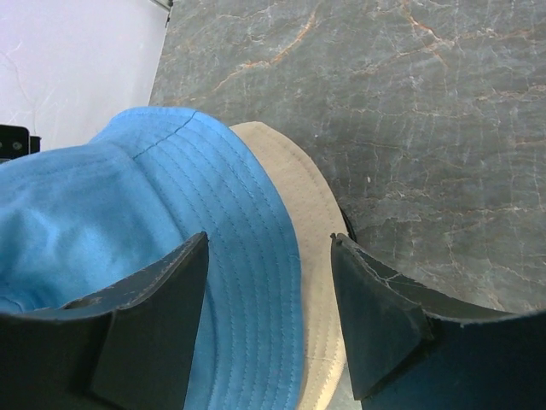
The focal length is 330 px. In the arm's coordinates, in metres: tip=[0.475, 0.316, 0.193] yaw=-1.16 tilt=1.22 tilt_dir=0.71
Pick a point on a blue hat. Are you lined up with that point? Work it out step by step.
Blue hat: at (97, 209)
Spot straight below the gripper: (294, 247)
Gap right in the image ≈ -0.050 m
Gap up in the image ≈ 0.014 m
Image right, in the arm's axes = (cos(yaw), sin(yaw)) = (cos(-1.16), sin(-1.16)) = (0.399, -0.917)
Image up, in the arm's axes = (-sin(yaw), cos(yaw)) = (0.917, 0.399)
Move = gap right × image right + gap up × image up = -0.050 × (0.399, -0.917) + 0.014 × (0.917, 0.399) = (-0.007, 0.051) m
Target = tip + move = (0.475, 0.316) + (-0.007, 0.051) = (0.468, 0.367) m
Distance to move = √((-0.007)² + 0.051²) = 0.051 m
Lined up (within 0.02 m)? 0.051 ≥ 0.02, so no
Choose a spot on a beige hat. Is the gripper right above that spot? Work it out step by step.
Beige hat: at (321, 362)
Spot straight below the gripper: (294, 247)
Gap right in the image ≈ -0.003 m
Gap up in the image ≈ -0.057 m
Image right, in the arm's axes = (cos(yaw), sin(yaw)) = (cos(-1.16), sin(-1.16)) = (0.399, -0.917)
Image up, in the arm's axes = (-sin(yaw), cos(yaw)) = (0.917, 0.399)
Move = gap right × image right + gap up × image up = -0.003 × (0.399, -0.917) + (-0.057) × (0.917, 0.399) = (-0.053, -0.020) m
Target = tip + move = (0.475, 0.316) + (-0.053, -0.020) = (0.422, 0.296) m
Distance to move = √((-0.053)² + (-0.020)²) = 0.057 m
Lined up (within 0.02 m)? 0.057 ≥ 0.02, so no
